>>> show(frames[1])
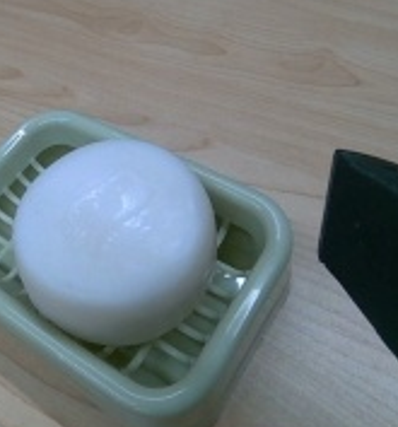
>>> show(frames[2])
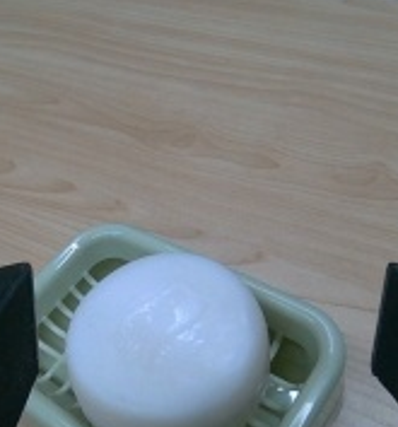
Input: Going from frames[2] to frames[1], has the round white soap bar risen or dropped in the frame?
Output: risen
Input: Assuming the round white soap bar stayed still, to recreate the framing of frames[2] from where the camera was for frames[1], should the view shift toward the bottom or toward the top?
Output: toward the top
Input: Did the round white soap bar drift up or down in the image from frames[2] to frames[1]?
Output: up
